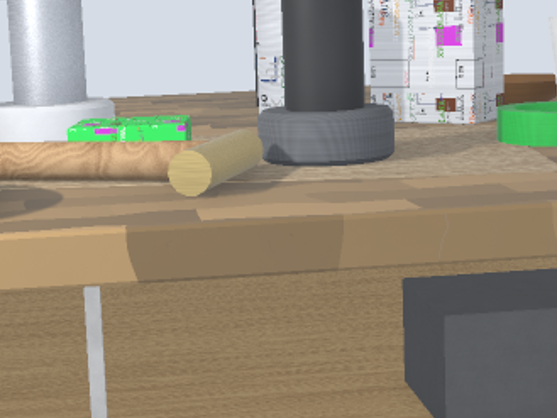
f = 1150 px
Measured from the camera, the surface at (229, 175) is 70 centimeters away.
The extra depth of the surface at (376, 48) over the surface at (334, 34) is 27 centimeters.
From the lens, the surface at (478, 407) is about 278 centimeters away.
